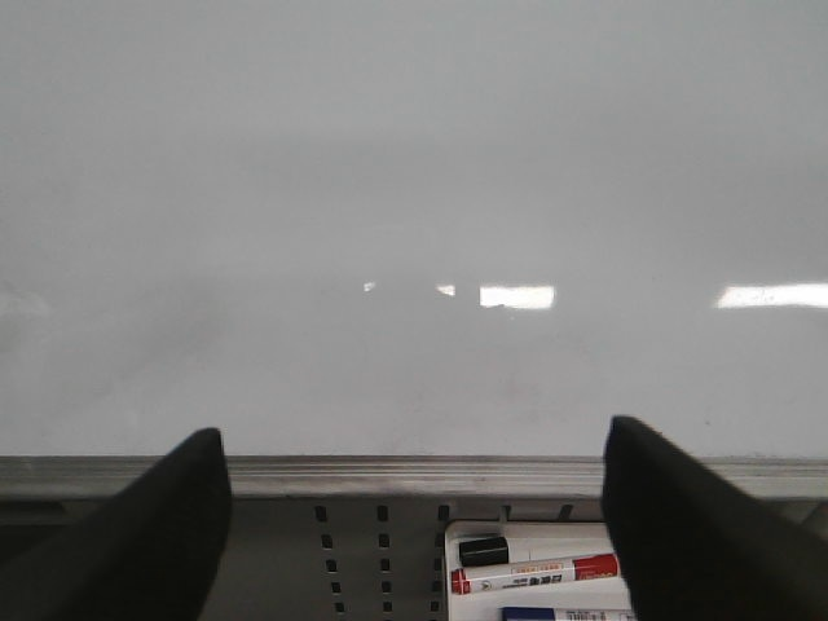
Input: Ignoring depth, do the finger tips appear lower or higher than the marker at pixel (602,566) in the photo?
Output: Higher.
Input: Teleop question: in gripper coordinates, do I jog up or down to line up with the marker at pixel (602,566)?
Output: Down.
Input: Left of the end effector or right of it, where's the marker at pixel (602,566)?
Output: Right.
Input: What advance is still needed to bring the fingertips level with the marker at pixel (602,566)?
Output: 21.9 centimetres.
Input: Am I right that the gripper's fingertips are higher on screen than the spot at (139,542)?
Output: Yes.
